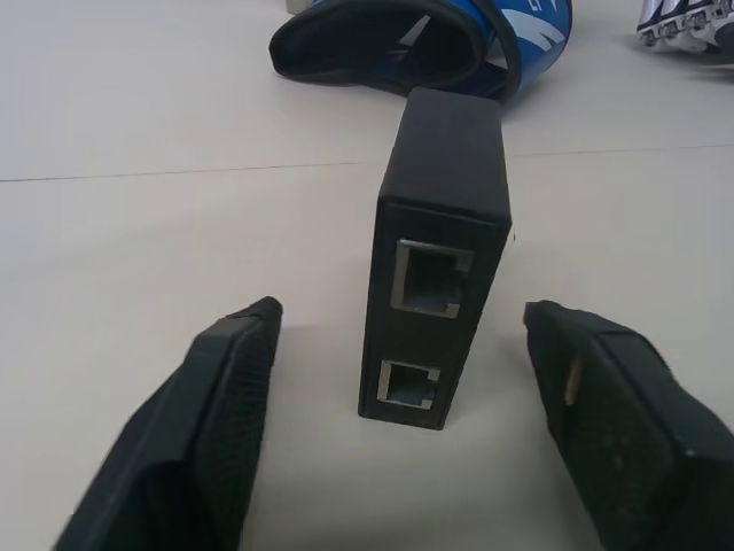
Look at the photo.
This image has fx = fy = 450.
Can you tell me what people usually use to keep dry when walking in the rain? An umbrella or a raincoat
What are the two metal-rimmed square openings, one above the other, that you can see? Network-style (Ethernet) ports
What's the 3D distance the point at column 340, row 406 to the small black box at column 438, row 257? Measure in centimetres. Estimated: 5cm.
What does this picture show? It shows a black box with two ports standing on a pale surface between the fingers of my gripper.
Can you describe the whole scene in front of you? A small black box with two network-style ports stands upright on a pale, smooth surface, between my two dark gripper fingers. Behind it is a blue and black item with white markings, and part of a silvery object shows at the top right. A thin seam runs across the surface.
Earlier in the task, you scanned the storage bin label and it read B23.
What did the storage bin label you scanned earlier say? B23
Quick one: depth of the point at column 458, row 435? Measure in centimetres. I'd say 10cm.
